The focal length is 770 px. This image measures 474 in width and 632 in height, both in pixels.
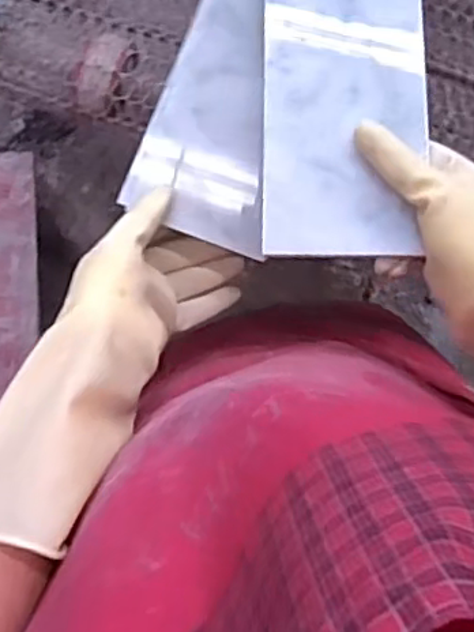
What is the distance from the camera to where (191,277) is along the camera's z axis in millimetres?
572

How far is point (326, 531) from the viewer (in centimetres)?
23.4

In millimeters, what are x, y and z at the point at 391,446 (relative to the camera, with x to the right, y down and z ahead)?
(51, 41, 260)

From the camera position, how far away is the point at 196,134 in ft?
1.756

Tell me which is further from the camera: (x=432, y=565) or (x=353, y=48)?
(x=353, y=48)

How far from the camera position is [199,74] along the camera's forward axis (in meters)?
0.533

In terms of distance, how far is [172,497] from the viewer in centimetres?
35.0

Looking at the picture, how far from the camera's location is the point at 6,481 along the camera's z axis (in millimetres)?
420

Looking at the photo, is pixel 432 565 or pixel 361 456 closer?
pixel 432 565

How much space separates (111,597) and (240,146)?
318mm

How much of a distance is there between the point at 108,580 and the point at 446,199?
26.2 cm

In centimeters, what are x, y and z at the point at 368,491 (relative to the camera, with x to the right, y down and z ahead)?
(3.9, 5.0, 24.0)

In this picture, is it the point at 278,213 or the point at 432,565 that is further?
the point at 278,213

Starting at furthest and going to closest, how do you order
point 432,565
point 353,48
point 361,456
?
1. point 353,48
2. point 361,456
3. point 432,565

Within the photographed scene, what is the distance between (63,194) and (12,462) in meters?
0.954

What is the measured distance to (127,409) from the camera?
473mm

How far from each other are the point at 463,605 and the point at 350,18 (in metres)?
0.394

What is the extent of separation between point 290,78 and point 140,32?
0.149 metres

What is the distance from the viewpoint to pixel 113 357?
46.0 cm

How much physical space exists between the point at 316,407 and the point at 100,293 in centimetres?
20.8

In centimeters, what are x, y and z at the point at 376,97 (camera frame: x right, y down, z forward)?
(9.0, -14.0, 47.4)

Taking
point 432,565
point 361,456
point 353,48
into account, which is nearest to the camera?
point 432,565

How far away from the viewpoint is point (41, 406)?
435 millimetres
